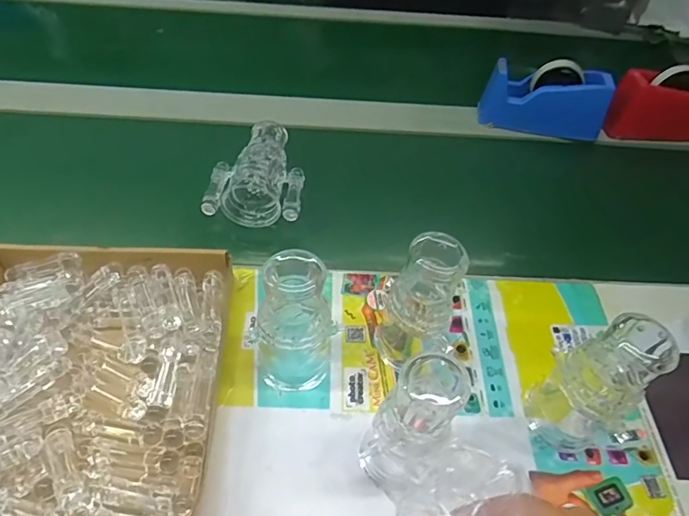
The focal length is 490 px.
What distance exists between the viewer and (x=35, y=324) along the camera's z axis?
0.521m

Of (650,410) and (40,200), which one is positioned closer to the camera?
(650,410)

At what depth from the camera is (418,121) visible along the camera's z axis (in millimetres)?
976

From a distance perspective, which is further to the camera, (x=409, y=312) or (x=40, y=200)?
(x=40, y=200)

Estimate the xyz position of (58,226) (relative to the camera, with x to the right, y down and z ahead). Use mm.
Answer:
(-538, -58, 917)

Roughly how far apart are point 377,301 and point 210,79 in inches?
33.86

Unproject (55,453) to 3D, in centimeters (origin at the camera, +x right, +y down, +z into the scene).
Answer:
(-27.4, 18.6, 45.6)

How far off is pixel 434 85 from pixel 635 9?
16.30 inches

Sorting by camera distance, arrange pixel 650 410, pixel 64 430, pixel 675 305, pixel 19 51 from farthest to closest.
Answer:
1. pixel 19 51
2. pixel 675 305
3. pixel 650 410
4. pixel 64 430

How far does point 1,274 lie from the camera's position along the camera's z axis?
556 millimetres

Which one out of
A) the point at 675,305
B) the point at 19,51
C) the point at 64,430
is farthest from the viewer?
the point at 19,51

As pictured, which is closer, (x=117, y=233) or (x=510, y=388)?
(x=510, y=388)

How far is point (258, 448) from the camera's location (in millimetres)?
497

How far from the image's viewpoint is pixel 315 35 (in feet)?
3.512

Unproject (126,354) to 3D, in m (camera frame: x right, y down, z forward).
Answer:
(-0.238, 0.105, 0.528)

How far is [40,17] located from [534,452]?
1294 mm

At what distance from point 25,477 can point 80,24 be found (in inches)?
41.31

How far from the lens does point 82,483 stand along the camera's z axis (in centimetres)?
42.6

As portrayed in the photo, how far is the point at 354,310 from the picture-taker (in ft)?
1.967

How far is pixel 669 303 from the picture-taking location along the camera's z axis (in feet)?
2.154

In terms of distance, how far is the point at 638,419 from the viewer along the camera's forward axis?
1.765 feet

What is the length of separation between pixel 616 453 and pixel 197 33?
1.137 metres

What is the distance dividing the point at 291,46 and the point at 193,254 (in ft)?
2.343
